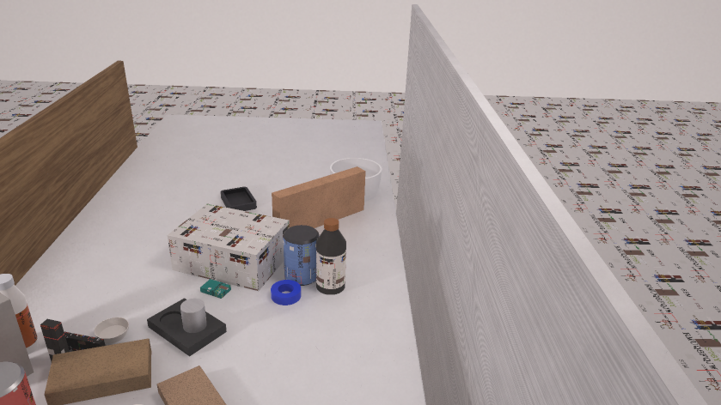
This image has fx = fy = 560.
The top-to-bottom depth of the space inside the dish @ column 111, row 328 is 0.014 meters.
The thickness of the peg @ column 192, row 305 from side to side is 0.042 meters.
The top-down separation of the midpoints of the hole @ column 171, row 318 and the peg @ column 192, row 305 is 0.052 meters.
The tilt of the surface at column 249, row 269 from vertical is 0 deg.
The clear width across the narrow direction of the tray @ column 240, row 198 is 0.060 meters.
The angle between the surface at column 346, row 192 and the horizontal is 90 deg.
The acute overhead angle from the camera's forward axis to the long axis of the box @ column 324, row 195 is 49 deg.
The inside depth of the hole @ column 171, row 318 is 0.006 meters.
